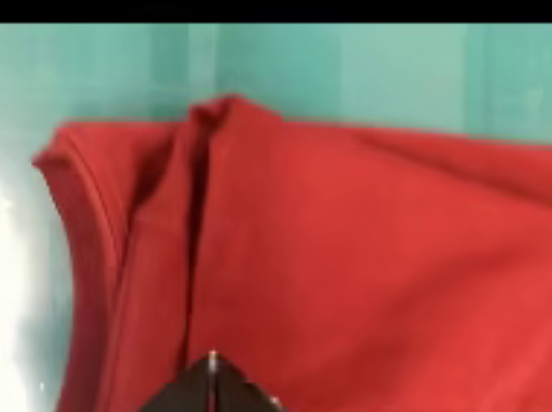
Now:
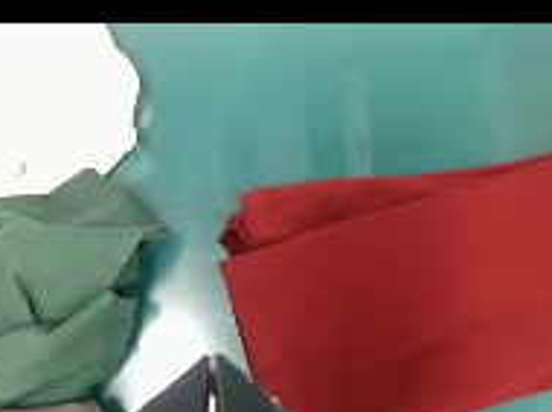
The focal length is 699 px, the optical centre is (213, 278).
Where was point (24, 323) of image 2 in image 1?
out of view
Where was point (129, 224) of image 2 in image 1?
out of view
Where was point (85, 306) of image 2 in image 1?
out of view
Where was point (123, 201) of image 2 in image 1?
out of view
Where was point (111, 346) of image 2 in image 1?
out of view
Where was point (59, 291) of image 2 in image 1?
out of view
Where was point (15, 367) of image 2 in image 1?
out of view
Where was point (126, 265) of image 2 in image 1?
out of view
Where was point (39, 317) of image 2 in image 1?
out of view
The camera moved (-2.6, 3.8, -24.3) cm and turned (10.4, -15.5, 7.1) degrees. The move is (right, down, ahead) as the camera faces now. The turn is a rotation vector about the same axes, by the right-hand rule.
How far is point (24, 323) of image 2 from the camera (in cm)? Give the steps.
Match in image 1: out of view, so can't triangulate
Estimated depth ≈ 43.9 cm
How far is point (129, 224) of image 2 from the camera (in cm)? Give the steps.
Match in image 1: out of view, so can't triangulate
Estimated depth ≈ 44.6 cm
